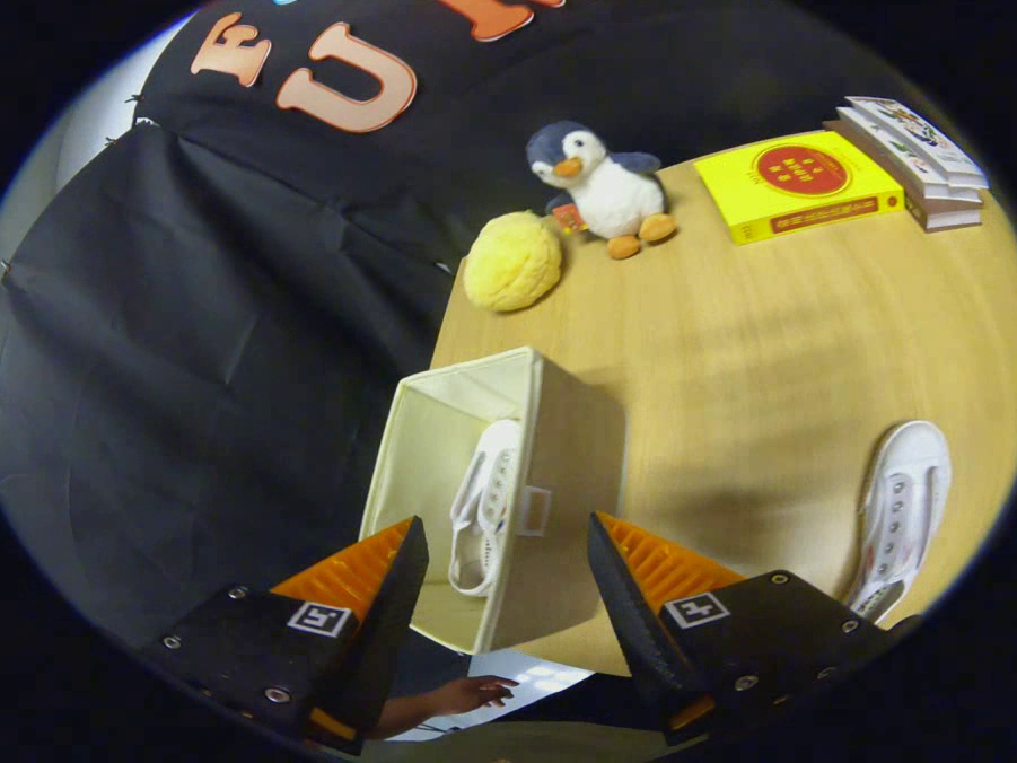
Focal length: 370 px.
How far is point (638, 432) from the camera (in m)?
0.358
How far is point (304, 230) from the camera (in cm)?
86.2
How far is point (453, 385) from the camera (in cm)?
36.4
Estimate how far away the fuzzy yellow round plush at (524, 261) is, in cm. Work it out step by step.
Physical size: about 13.5 cm
Edges: (466, 261), (560, 261)
Size in pixels = 560 - 466 = 94 px
Distance = focal length * physical size / size in pixels = 370 * 13.5 / 94 = 53.1 cm
